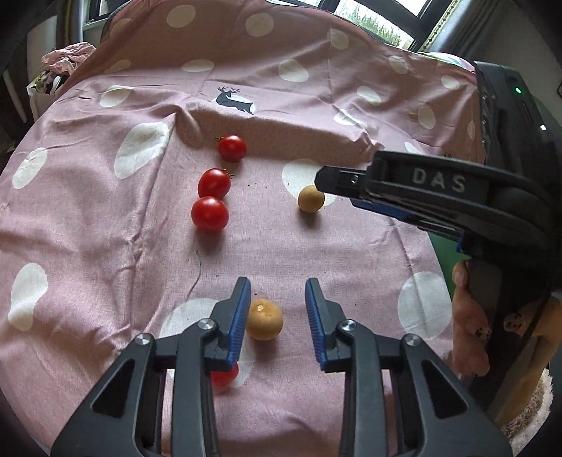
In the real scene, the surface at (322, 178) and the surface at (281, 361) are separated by 5 in, point to point.
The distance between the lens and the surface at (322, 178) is 5 in.
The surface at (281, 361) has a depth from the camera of 5 in.
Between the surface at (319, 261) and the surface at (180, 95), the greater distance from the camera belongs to the surface at (180, 95).
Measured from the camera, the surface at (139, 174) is 6 in away.
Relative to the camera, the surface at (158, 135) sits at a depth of 6 in.
